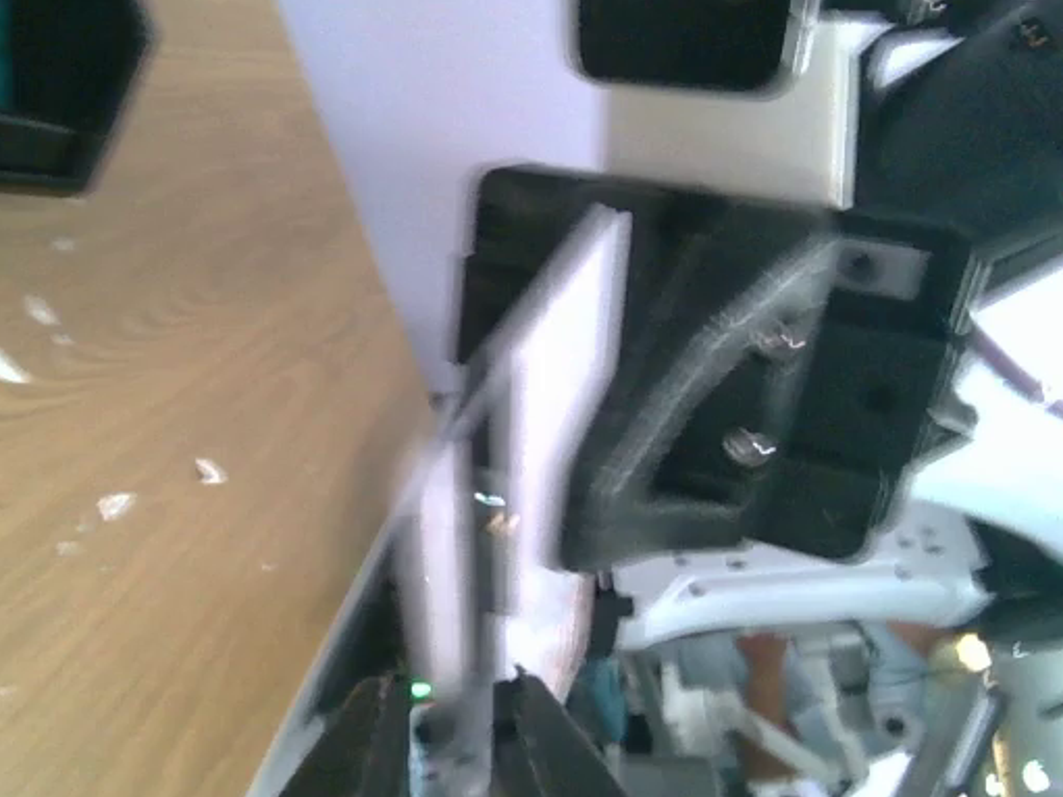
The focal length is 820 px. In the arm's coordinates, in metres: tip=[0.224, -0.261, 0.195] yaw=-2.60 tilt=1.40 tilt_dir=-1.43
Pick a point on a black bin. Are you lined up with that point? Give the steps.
Black bin: at (78, 7)
Spot straight below the gripper: left of the image
Offset right in the image ≈ -0.026 m, after correcting for the viewing angle (in raw pixels, the point is right of the landing spot)
Offset up in the image ≈ 0.263 m
Image right, in the arm's axes = (cos(yaw), sin(yaw)) = (cos(-2.60), sin(-2.60)) = (-0.857, -0.516)
Image up, in the arm's axes = (-sin(yaw), cos(yaw)) = (0.516, -0.857)
Move = offset right * image right + offset up * image up = -0.026 * (-0.857, -0.516) + 0.263 * (0.516, -0.857) = (0.158, -0.212) m
New position = tip + move = (0.224, -0.261) + (0.158, -0.212) = (0.382, -0.473) m
Distance to move = sqrt(0.158^2 + (-0.212)^2) = 0.264 m
Lined up (within 0.02 m)? 0.264 >= 0.02, so no
